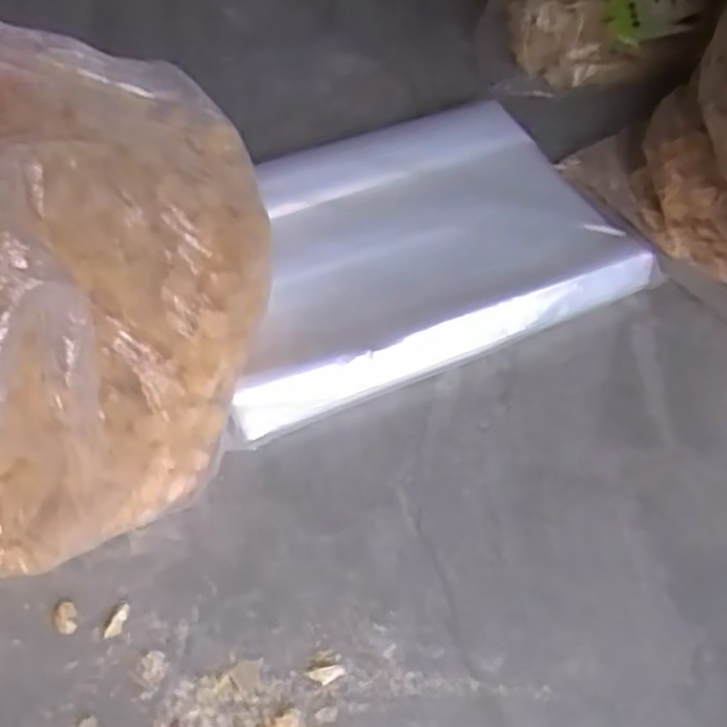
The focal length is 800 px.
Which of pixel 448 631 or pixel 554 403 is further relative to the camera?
pixel 554 403

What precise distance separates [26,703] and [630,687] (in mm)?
356

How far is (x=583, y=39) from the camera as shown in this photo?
0.757 metres

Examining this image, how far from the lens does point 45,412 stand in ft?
1.546

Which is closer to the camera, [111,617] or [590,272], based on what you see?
[111,617]

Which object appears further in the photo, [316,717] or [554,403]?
[554,403]

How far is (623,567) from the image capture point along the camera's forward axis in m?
0.523

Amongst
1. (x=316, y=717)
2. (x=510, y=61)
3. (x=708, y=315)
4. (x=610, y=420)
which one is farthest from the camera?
(x=510, y=61)

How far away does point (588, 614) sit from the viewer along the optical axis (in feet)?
1.667

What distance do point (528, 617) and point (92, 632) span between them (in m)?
0.268

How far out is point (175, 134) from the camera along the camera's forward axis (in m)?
0.589

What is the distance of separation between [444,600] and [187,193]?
1.050ft

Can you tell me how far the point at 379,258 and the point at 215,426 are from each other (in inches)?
8.15

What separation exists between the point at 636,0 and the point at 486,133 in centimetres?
19.3

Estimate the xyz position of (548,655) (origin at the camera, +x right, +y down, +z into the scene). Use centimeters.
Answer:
(11.4, 17.9, 49.3)

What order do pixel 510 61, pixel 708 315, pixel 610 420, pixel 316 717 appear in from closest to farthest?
1. pixel 316 717
2. pixel 610 420
3. pixel 708 315
4. pixel 510 61

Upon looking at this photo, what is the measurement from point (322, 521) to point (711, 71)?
1.476ft

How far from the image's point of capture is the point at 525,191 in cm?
68.1

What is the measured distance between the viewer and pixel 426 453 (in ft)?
1.853

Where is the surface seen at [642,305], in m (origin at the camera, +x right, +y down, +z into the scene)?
(0.226, -0.047, 0.649)

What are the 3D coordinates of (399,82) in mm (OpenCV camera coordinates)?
(37, -286, 814)

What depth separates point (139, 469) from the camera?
497mm

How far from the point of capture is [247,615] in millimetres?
499
